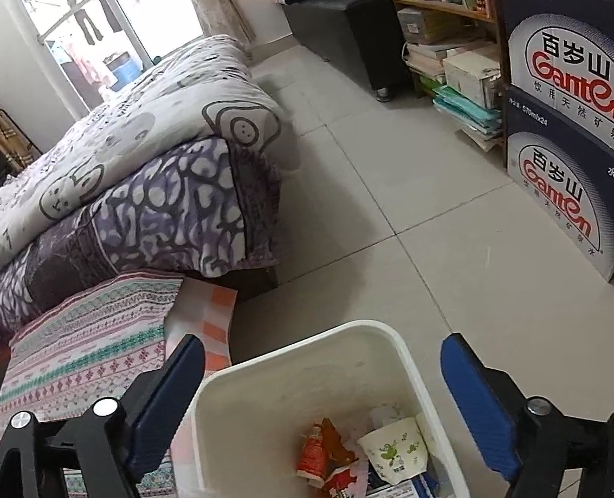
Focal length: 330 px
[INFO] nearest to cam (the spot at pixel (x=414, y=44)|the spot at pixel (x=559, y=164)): spot at pixel (x=559, y=164)
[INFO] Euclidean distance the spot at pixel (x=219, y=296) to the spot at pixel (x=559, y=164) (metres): 0.659
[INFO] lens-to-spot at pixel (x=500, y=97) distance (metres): 0.578
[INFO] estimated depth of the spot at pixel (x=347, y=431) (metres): 0.438
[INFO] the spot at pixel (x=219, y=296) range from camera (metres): 0.567
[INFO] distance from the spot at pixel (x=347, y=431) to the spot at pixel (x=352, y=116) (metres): 0.982
